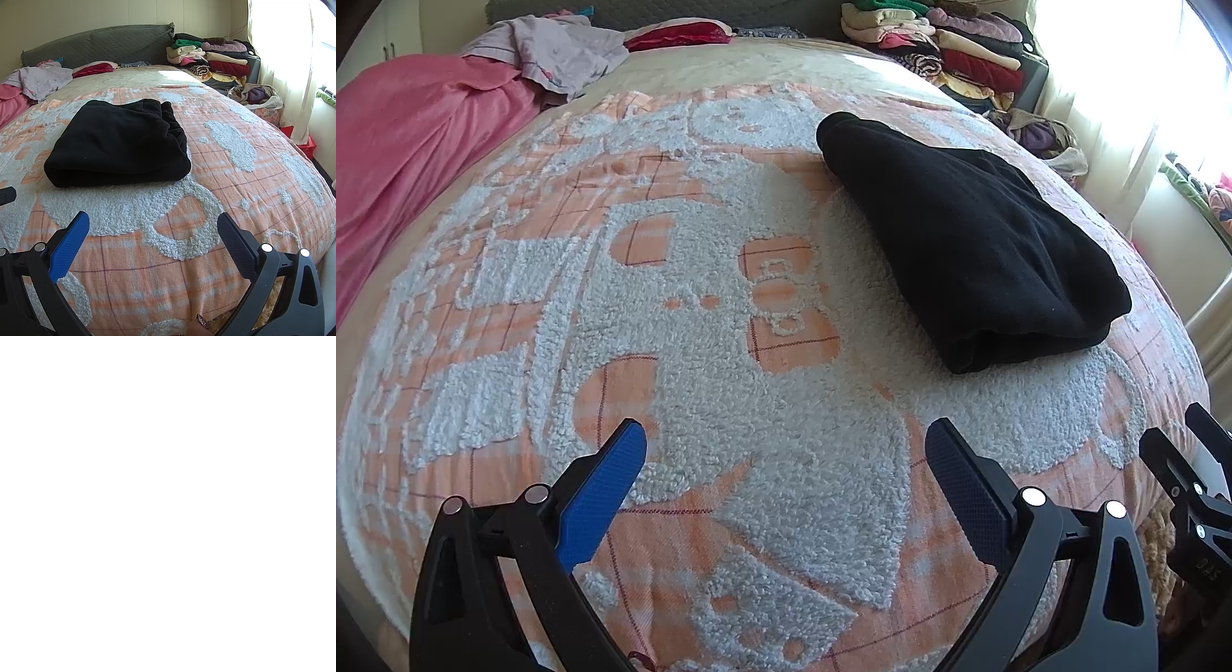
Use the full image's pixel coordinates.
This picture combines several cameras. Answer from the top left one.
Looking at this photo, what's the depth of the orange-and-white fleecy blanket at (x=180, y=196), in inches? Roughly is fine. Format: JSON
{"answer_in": 8}
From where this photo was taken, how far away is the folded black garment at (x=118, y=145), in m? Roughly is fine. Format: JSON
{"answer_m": 0.20}
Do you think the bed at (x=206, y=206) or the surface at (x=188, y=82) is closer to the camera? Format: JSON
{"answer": "bed at (x=206, y=206)"}
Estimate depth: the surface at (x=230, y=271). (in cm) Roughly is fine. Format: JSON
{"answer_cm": 14}
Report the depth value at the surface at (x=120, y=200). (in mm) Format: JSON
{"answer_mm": 189}
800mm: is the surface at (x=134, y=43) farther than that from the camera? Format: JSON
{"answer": true}
